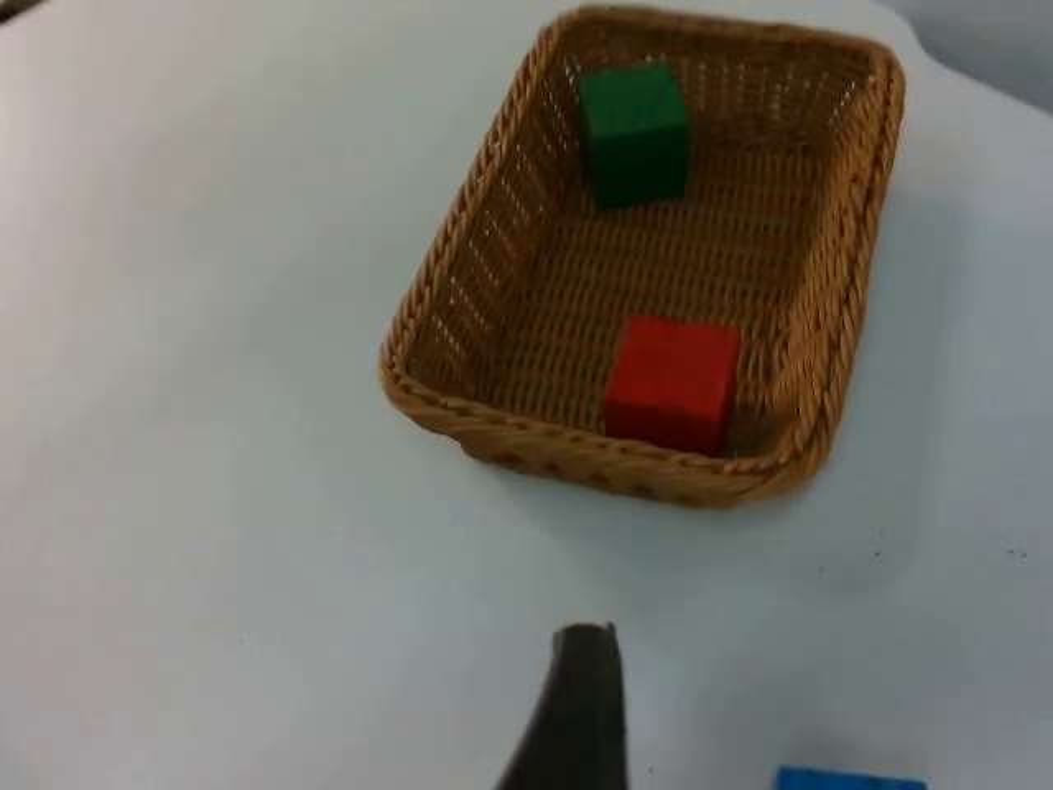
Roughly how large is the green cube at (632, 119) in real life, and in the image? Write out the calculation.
Physical size ≈ 7.1 cm
Edges: (623, 67), (648, 202)
Size in pixels = √((648 - 623)² + (202 - 67)²) = 137 px
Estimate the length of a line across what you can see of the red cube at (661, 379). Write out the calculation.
Physical size ≈ 5.1 cm
Edges: (612, 370), (733, 394)
Size in pixels = √((733 - 612)² + (394 - 370)²) = 123 px
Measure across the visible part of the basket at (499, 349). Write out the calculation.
Physical size ≈ 19.6 cm
Edges: (452, 208), (865, 291)
Size in pixels = √((865 - 452)² + (291 - 208)²) = 421 px
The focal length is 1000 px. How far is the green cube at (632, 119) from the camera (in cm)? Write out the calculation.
Distance from the camera = focal length · physical size / size in pixels = 1000 · 7.1 / 137 = 51.8 cm
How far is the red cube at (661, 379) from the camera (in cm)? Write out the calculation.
Distance from the camera = focal length · physical size / size in pixels = 1000 · 5.1 / 123 = 41.5 cm
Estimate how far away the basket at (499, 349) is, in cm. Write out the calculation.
Distance from the camera = focal length · physical size / size in pixels = 1000 · 19.6 / 421 = 46.6 cm
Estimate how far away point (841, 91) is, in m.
0.537
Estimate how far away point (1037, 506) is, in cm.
44.3
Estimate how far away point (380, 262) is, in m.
0.563
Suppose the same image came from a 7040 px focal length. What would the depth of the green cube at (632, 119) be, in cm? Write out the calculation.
Distance from the camera = focal length · physical size / size in pixels = 7040 · 7.1 / 137 = 364.8 cm
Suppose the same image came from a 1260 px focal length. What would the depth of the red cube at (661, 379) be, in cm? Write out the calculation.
Distance from the camera = focal length · physical size / size in pixels = 1260 · 5.1 / 123 = 52.2 cm
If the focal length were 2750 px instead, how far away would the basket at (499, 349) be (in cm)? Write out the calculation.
Distance from the camera = focal length · physical size / size in pixels = 2750 · 19.6 / 421 = 128.0 cm
